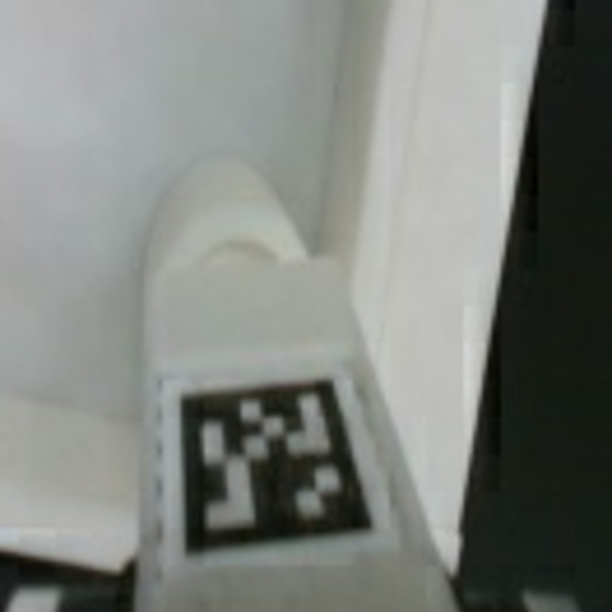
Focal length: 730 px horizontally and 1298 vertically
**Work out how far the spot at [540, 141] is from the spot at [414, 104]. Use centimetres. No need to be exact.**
5 centimetres.

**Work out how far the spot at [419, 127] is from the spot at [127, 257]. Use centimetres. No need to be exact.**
6 centimetres.

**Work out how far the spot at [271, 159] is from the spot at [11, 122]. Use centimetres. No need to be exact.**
5 centimetres.

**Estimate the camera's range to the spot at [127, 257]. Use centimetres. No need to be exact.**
15 centimetres.

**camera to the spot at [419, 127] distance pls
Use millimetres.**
131 millimetres.

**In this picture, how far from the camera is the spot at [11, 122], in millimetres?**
140 millimetres.

